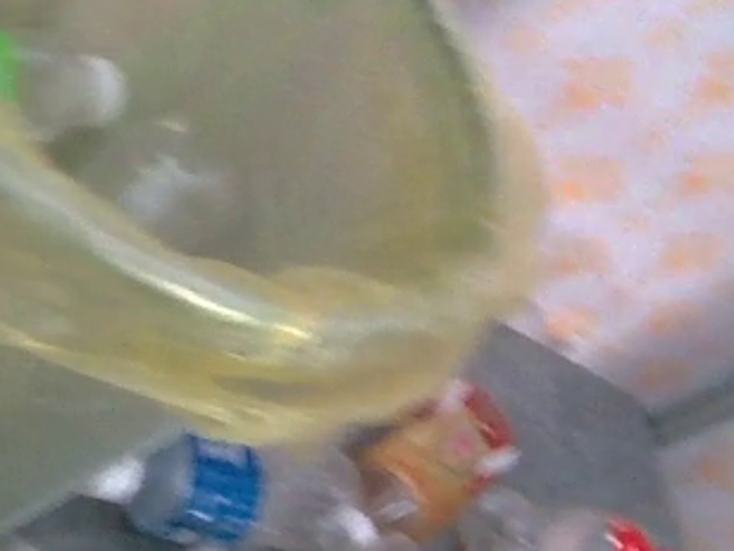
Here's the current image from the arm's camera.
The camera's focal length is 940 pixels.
Which one's nearer, the bin seen at (39, 192) or the surface at (249, 525)? Use a full sentence.
Comparing the bin seen at (39, 192) and the surface at (249, 525), the smaller distance from the camera belongs to the bin seen at (39, 192).
The surface at (344, 225) is how far from the camera? Use a full sentence.
The distance from the camera to the surface at (344, 225) is 371mm.
Okay, the surface at (125, 444) versus the surface at (384, 492): which one's closer to the camera? Use a full sentence.
Between the surface at (125, 444) and the surface at (384, 492), the lens is nearest to the surface at (125, 444).
Looking at this photo, what's the depth of the surface at (206, 475)? Use a full sentence.
The distance between the camera and the surface at (206, 475) comes out to 458mm.
Please report the distance between the lens and the surface at (182, 380). Use a full sentence.
Along the camera's viewing axis, the surface at (182, 380) is 214mm out.
What's the camera's distance to the surface at (108, 416)? Use a full sentence.
The estimated depth of the surface at (108, 416) from the camera is 261mm.
I want to know how far the bin seen at (39, 192) is from the surface at (108, 416). Use a full sentence.
The segment joining the bin seen at (39, 192) and the surface at (108, 416) has a length of 103mm.
how far apart the surface at (344, 225) and the surface at (125, 444)
Tell me briefly.
Straight-line distance, the surface at (344, 225) to the surface at (125, 444): 128mm.
